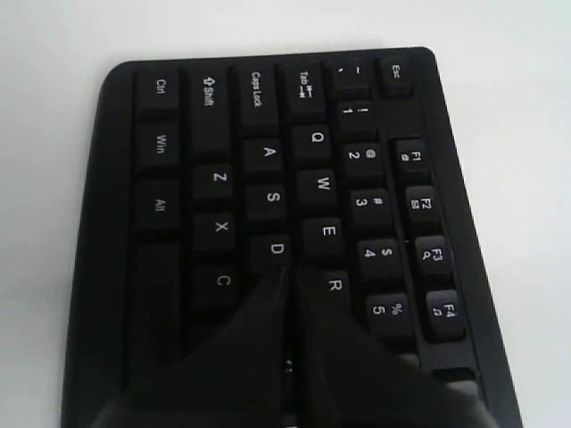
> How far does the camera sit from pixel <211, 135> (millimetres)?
166 millimetres.
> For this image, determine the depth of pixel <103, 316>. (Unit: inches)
5.8 inches.
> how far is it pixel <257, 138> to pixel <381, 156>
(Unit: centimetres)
4.8 centimetres.
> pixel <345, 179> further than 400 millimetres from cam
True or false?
False.
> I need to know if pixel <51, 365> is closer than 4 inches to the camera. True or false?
False.
